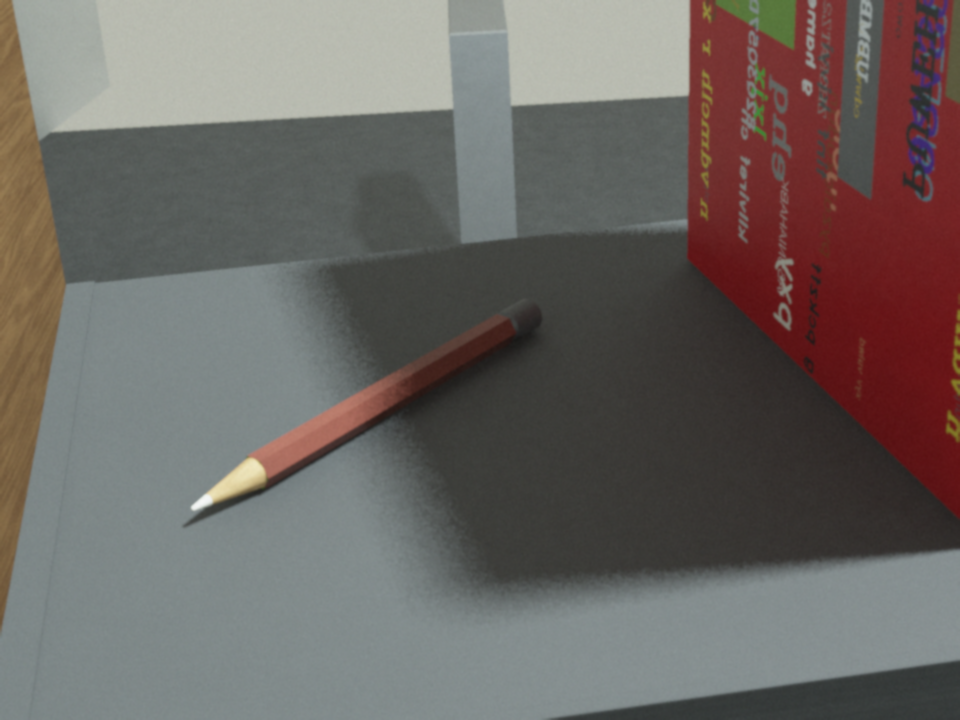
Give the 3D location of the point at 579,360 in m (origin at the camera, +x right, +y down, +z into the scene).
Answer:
(0.026, 0.000, 0.419)

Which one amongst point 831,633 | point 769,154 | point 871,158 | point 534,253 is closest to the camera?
point 831,633

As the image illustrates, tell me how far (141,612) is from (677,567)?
111 mm

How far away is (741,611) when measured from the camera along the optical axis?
31.9 centimetres

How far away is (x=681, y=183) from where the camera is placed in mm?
4398

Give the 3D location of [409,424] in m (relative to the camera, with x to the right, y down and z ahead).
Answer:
(-0.017, 0.016, 0.393)

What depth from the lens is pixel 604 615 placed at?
320mm

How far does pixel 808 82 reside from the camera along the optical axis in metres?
0.38

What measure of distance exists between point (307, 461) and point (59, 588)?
0.218 ft

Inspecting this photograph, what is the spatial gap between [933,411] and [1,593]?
2.35 meters

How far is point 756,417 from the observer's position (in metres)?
0.39

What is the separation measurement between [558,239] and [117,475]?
0.557ft

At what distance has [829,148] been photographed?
1.218ft

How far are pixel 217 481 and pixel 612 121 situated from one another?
459.7cm

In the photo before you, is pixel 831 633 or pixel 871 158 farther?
pixel 871 158

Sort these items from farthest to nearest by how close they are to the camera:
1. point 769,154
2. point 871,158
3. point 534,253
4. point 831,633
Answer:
1. point 534,253
2. point 769,154
3. point 871,158
4. point 831,633

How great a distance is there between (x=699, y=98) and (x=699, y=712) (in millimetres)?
199

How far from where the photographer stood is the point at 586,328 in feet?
1.43

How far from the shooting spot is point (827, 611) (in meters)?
0.32

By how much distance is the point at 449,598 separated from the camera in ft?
1.08

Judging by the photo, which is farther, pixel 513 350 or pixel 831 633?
pixel 513 350

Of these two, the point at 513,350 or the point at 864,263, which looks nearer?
the point at 864,263

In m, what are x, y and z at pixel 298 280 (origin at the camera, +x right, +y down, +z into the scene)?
(-0.054, -0.024, 0.473)
